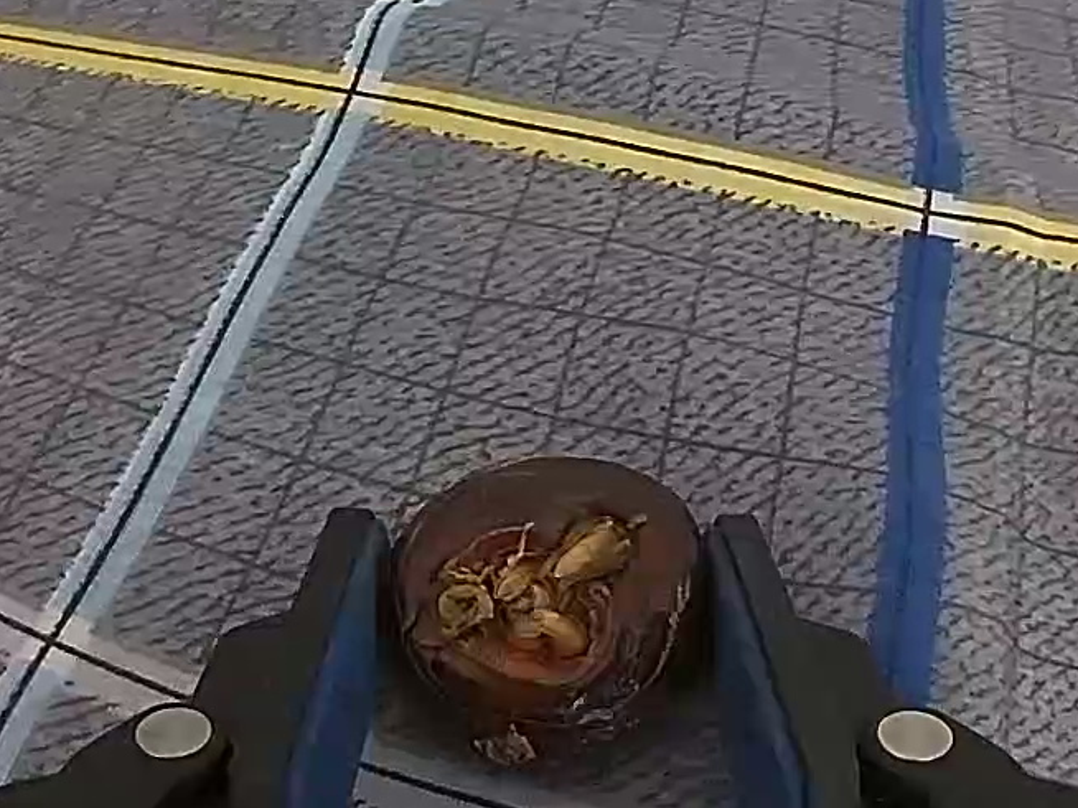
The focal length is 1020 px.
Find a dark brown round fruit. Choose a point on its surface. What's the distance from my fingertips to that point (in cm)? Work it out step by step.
Where the fingertips would meet: at (544, 556), depth ≈ 12.9 cm
Dark brown round fruit: at (548, 577), depth ≈ 10.1 cm
Ahead = object depth − fingertip depth = 10.1 − 12.9 = -2.8 cm
Right of the fingertips ≈ 0.0 cm
Down from the fingertips ≈ -0.6 cm
Straight-line distance = √(ahead² + right² + down²) = √((-2.8)² + 0.0² + (-0.6)²) = 2.9 cm
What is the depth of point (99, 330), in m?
0.152
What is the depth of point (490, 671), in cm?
9.8
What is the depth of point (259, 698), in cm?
8.2
